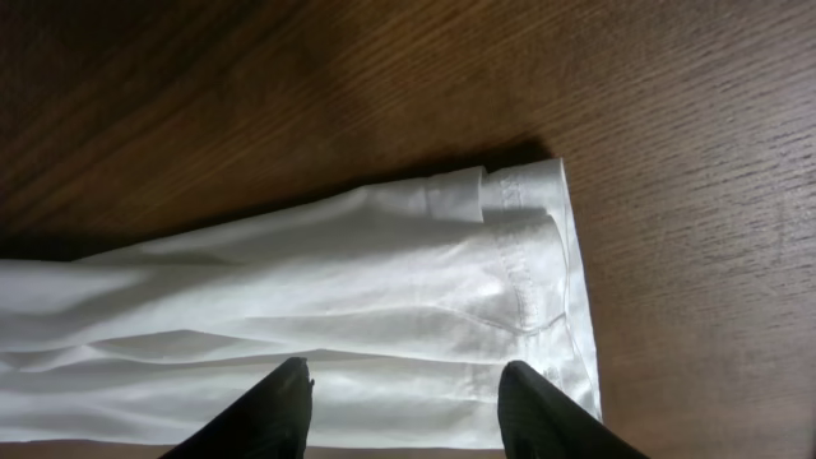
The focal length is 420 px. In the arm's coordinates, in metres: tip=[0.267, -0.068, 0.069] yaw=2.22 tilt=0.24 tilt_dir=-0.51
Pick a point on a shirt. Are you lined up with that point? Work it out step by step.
Shirt: at (381, 293)
Going straight down, the gripper lands at: (443, 242)
Gap right in the picture ≈ -0.023 m
Gap up in the picture ≈ -0.028 m
Picture right, in the arm's axes = (cos(yaw), sin(yaw)) = (cos(2.22), sin(2.22)) = (-0.605, 0.797)
Picture up, in the arm's axes = (-sin(yaw), cos(yaw)) = (-0.797, -0.605)
Move = gap right × picture right + gap up × picture up = -0.023 × (-0.605, 0.797) + (-0.028) × (-0.797, -0.605) = (0.036, -0.001) m
New position = tip + move = (0.267, -0.068) + (0.036, -0.001) = (0.303, -0.069) m
Distance to move = √(0.036² + (-0.001)²) = 0.036 m
Lined up (within 0.02 m)? 0.036 ≥ 0.02, so no
